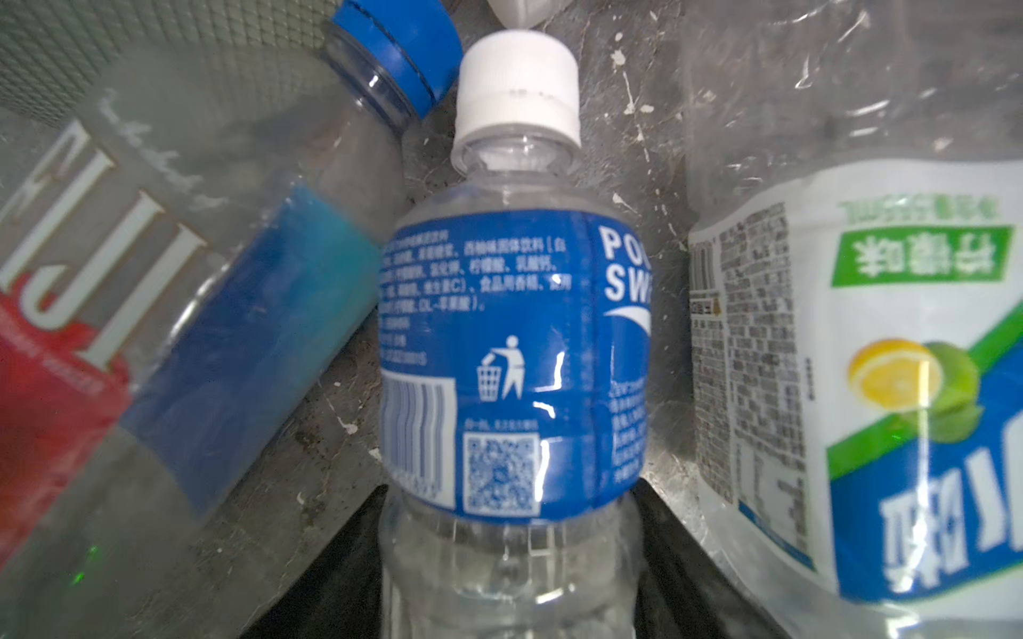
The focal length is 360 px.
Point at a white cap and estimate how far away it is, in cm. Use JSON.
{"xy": [520, 70], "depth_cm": 7.7}
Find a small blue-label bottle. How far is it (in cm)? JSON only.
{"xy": [517, 287], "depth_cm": 5.9}
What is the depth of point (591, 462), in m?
0.060
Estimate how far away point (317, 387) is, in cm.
12.5
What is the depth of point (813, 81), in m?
0.124
